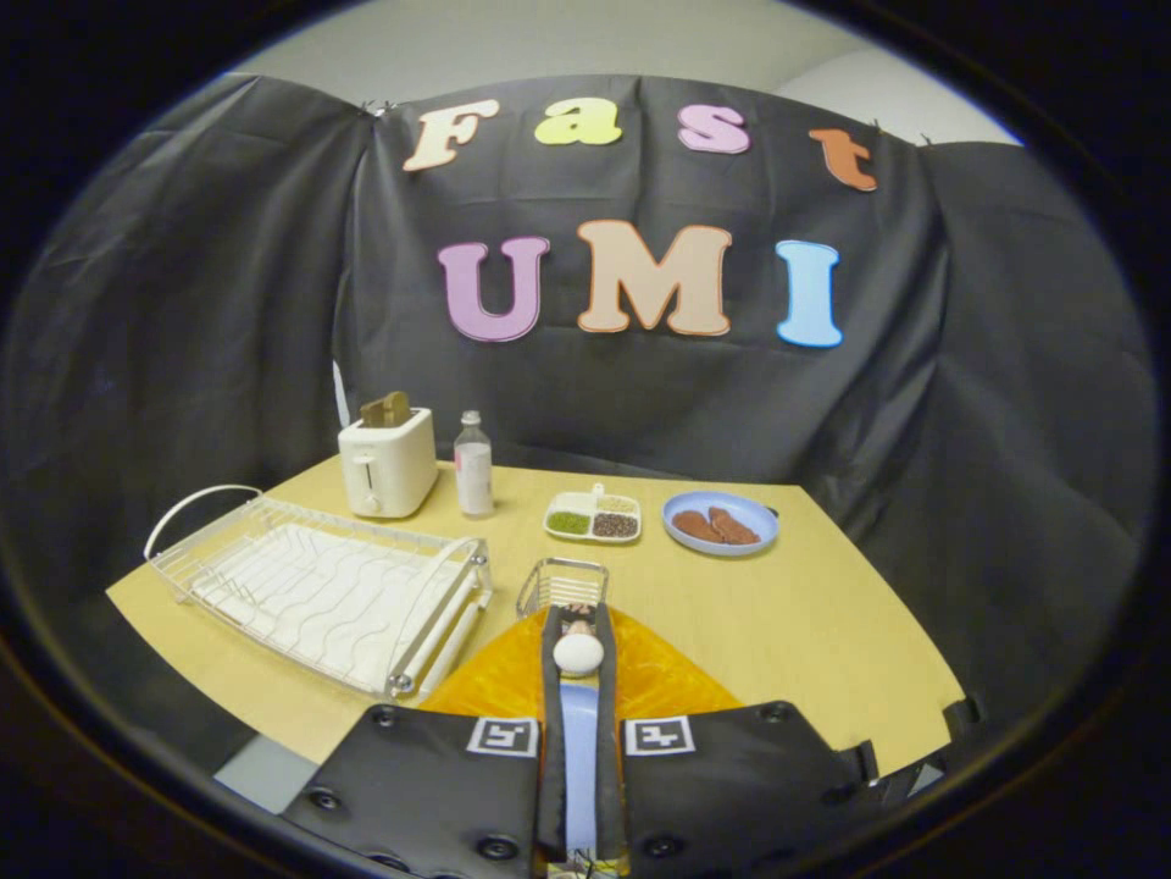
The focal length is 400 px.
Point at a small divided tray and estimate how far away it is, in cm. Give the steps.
Position in the image: (594, 517)
Edges: (548, 508), (641, 517)
Apparent span = sqrt((641 - 548)**2 + (517 - 508)**2) = 93 px
Real span ~ 16.2 cm
Depth = focal length * real span / apparent span = 400 * 16.2 / 93 = 69.7 cm
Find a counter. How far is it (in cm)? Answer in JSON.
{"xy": [832, 611], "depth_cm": 42.1}
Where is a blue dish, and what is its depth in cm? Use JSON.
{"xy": [720, 523], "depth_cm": 63.2}
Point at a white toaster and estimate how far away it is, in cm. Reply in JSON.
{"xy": [388, 462], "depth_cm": 59.4}
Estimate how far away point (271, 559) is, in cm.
45.8
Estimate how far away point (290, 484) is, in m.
0.73
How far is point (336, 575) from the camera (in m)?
0.46
